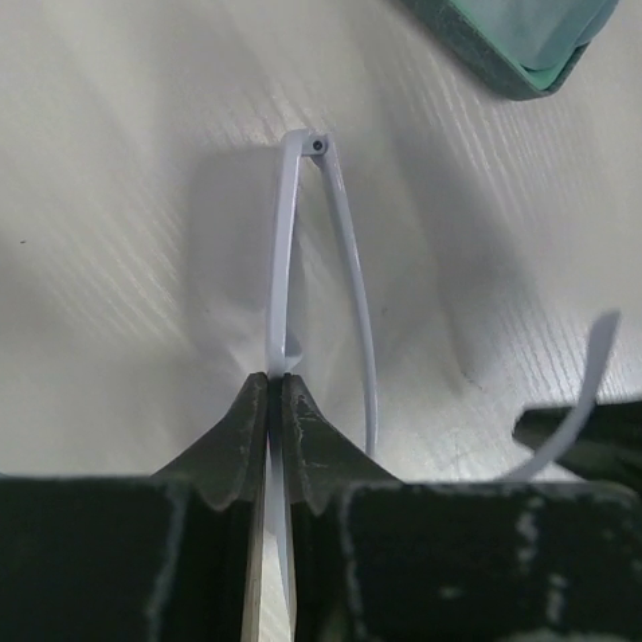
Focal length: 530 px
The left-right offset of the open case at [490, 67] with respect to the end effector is 70 mm to the right.
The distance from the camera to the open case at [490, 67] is 169 mm.
